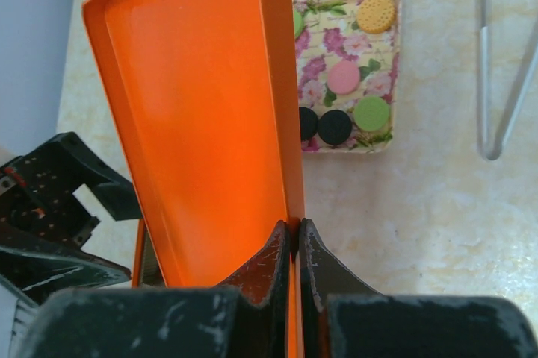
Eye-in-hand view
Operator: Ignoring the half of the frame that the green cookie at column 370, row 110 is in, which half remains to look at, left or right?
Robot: left
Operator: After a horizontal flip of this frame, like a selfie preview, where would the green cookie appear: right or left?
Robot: left
